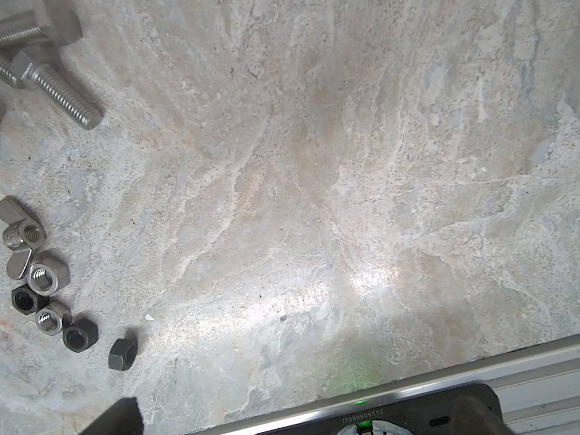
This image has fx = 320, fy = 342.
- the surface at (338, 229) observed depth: 227 mm.
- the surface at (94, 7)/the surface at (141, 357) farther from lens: The surface at (141, 357).
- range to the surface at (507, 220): 217 mm.
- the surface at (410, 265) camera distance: 227 mm.
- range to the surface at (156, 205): 234 mm.
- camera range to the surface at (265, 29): 210 mm.
